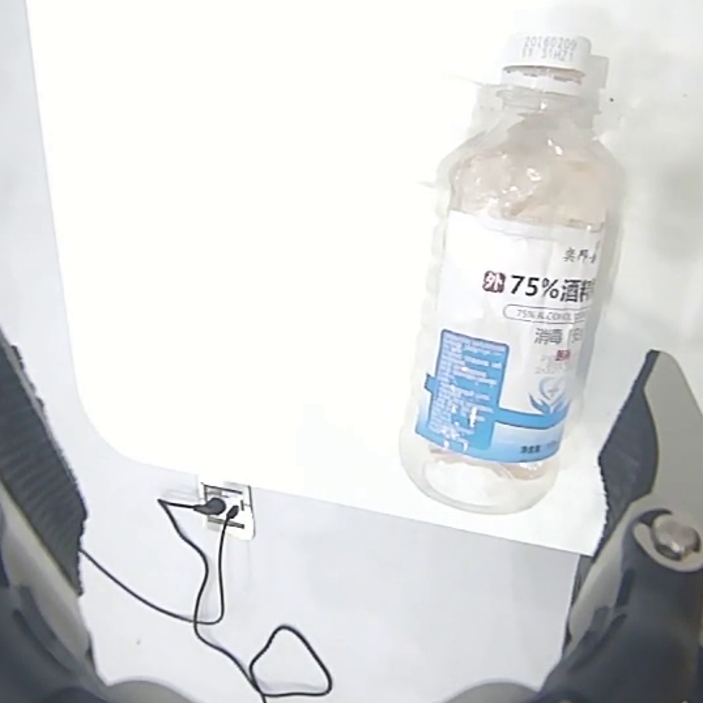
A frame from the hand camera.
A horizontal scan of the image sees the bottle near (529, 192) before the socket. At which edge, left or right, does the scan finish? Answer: left
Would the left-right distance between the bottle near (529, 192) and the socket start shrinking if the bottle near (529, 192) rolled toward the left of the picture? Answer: yes
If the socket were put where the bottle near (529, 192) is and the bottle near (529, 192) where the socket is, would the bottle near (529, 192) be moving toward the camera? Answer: no
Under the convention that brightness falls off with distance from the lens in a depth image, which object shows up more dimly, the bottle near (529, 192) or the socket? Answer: the socket
